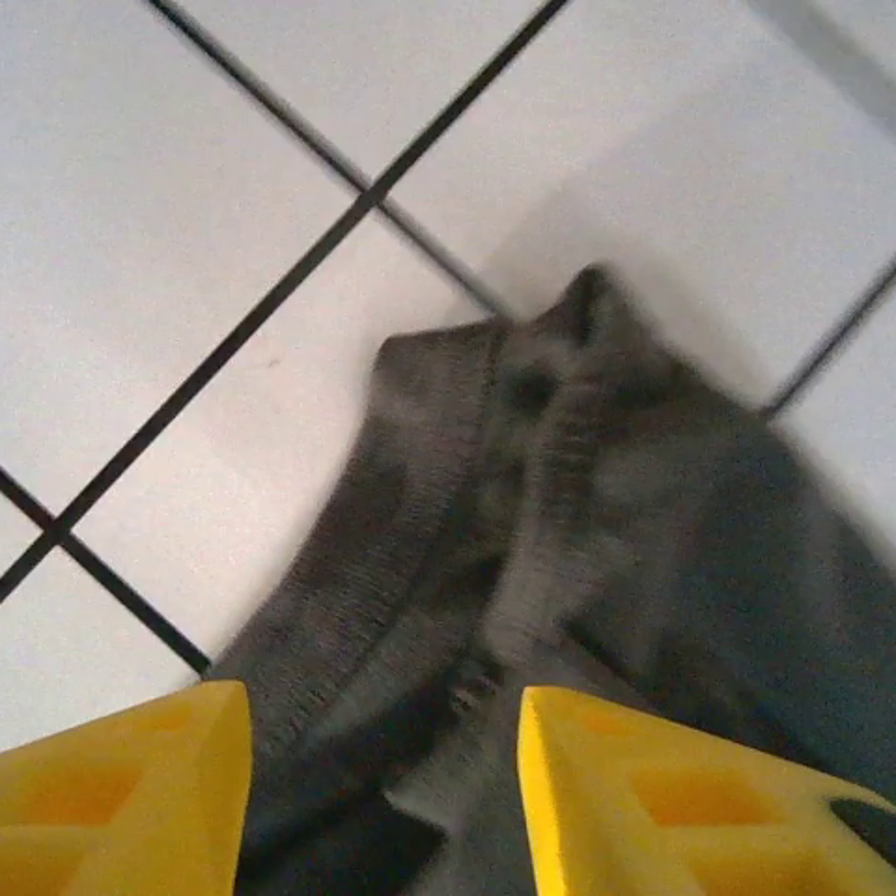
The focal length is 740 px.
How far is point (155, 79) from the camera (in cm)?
16.2
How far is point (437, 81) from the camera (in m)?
0.165
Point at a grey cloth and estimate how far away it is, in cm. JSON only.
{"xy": [553, 512], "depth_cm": 13.8}
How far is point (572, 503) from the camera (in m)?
0.138
